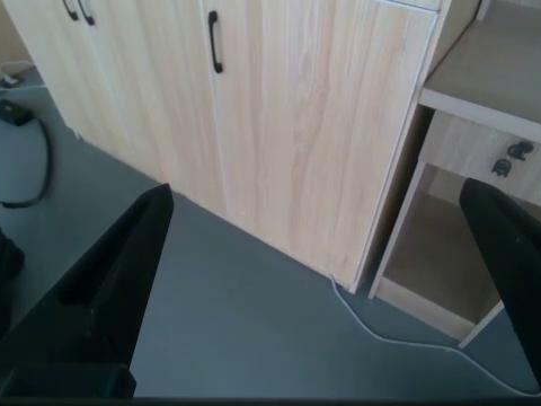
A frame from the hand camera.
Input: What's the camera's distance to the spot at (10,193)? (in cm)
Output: 130.1 cm, roughly.
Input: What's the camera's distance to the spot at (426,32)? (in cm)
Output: 54.7 cm, roughly.
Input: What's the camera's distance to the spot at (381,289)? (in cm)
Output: 104.6 cm, roughly.
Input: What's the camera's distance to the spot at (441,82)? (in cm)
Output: 61.0 cm, roughly.
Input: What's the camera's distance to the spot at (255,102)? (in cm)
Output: 81.0 cm, roughly.
